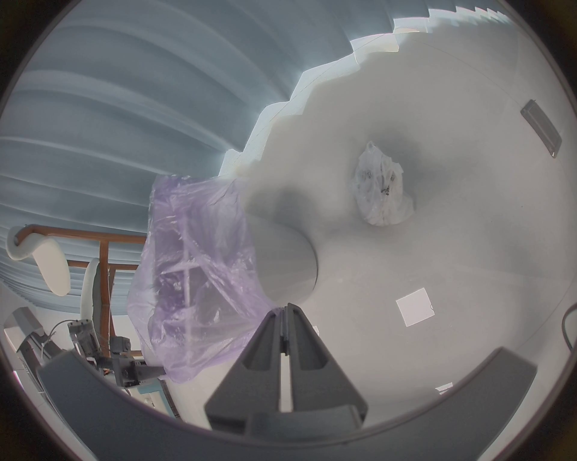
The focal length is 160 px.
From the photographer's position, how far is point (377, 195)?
19.0 cm

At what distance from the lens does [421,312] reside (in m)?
0.168

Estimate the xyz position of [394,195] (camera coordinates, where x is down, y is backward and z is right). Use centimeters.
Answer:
(-4.7, -17.9, 14.1)

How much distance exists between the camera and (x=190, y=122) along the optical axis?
322 mm

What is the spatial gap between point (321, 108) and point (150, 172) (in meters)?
0.619

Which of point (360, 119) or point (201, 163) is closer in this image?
point (360, 119)

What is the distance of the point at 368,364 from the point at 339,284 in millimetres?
156

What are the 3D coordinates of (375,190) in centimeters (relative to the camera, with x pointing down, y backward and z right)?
(-5.4, -19.0, 11.8)

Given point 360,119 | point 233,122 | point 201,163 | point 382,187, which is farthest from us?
point 201,163

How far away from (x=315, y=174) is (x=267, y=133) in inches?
10.78

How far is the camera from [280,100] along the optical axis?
38.6 cm

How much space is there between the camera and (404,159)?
218 millimetres

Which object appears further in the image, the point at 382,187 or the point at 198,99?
the point at 198,99

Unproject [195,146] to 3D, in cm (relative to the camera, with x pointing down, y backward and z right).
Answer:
(-29.4, -44.8, -32.0)

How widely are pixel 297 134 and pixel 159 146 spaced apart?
43.0 cm

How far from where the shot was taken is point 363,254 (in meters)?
0.246

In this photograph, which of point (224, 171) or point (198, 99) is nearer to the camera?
point (198, 99)

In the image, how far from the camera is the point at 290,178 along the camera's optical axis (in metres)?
0.370

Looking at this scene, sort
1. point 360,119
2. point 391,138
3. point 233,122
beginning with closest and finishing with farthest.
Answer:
1. point 391,138
2. point 360,119
3. point 233,122

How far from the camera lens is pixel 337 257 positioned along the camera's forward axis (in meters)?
0.275

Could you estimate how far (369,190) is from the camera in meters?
0.204

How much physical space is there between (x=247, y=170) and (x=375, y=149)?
424 mm

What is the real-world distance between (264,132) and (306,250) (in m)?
0.429
